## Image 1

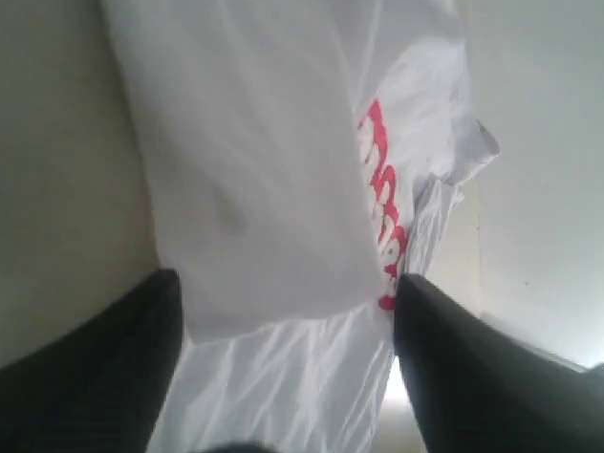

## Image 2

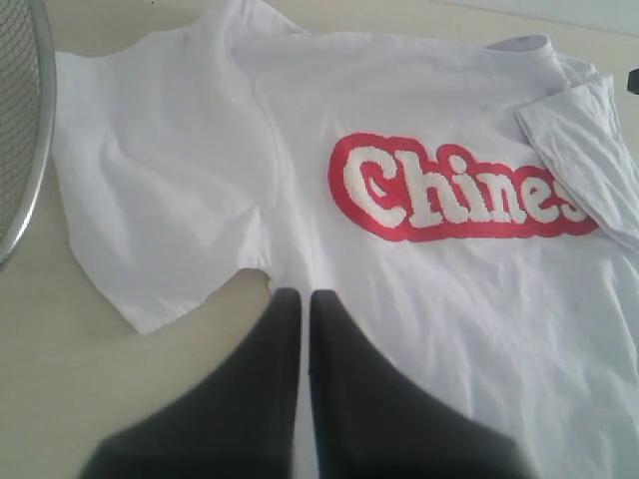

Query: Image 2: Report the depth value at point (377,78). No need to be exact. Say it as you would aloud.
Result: Three hundred eighty-seven millimetres.
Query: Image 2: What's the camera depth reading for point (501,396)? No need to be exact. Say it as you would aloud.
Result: Three hundred thirty-eight millimetres.
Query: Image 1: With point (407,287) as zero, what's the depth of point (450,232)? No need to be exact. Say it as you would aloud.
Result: Five hundred seventy-five millimetres.
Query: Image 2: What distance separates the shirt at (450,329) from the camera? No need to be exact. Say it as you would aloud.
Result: Three hundred thirty-nine millimetres.
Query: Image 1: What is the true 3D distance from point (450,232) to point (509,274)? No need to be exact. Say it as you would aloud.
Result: Six hundred eighteen millimetres.
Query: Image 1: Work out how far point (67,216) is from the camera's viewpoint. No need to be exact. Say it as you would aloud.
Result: One hundred thirty-three millimetres.
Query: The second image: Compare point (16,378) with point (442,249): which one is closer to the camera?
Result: Point (16,378).
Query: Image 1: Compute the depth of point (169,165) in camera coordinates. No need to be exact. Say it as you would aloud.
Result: One hundred fifty-five millimetres.
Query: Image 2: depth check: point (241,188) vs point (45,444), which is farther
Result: Point (241,188).
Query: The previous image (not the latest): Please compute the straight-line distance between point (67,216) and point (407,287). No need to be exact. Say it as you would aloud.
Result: Ninety-five millimetres.
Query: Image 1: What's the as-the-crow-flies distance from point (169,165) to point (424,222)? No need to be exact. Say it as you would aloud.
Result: Three hundred twenty-seven millimetres.
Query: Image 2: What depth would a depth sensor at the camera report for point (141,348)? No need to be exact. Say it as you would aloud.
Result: Two hundred sixty-six millimetres.
